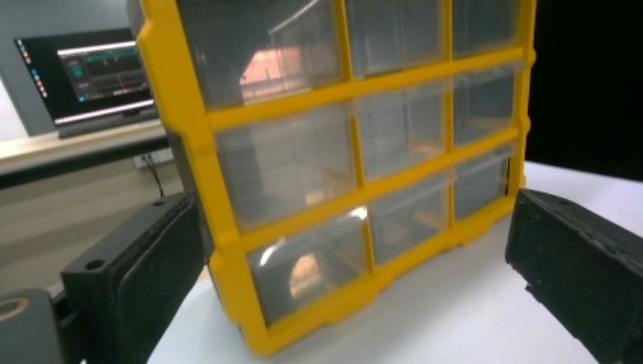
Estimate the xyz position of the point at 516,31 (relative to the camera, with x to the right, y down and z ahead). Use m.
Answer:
(0.222, -0.173, 0.372)

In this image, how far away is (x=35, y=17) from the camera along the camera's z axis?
7.797 feet

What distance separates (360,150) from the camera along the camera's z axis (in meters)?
0.291

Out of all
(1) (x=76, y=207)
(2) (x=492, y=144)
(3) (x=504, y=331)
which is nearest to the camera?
(3) (x=504, y=331)

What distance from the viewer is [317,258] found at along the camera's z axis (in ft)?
0.991

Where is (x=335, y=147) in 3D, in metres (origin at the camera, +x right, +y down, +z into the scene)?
(0.012, -0.029, 0.280)

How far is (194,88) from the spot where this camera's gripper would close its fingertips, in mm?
134

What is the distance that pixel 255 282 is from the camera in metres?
0.274

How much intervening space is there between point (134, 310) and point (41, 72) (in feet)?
5.465

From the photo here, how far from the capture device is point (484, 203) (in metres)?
0.424

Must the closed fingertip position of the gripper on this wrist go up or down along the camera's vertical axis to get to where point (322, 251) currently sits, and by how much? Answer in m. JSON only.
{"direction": "down", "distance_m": 0.056}

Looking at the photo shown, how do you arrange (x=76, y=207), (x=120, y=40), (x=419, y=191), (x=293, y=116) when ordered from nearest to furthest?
(x=293, y=116) < (x=419, y=191) < (x=76, y=207) < (x=120, y=40)

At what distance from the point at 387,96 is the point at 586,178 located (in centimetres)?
41.4

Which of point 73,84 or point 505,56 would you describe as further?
point 73,84

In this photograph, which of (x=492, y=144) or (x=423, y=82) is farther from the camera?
(x=492, y=144)

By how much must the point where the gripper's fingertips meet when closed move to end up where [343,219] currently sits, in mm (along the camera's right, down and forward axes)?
(10, 25, 178)

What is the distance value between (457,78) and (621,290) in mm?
305

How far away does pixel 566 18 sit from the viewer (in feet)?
2.841

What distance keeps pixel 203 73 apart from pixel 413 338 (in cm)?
26.9

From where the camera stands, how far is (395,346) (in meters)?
0.281

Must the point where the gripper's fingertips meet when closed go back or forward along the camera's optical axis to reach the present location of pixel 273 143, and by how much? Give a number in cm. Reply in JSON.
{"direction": "forward", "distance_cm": 13.4}

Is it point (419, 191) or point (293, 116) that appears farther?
point (419, 191)

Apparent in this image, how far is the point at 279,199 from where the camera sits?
10.31 inches

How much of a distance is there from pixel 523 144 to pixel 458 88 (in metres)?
0.149

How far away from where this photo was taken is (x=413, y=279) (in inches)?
13.96

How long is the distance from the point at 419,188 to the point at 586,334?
0.266m

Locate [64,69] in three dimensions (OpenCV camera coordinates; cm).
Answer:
(-102.8, -45.3, 130.3)
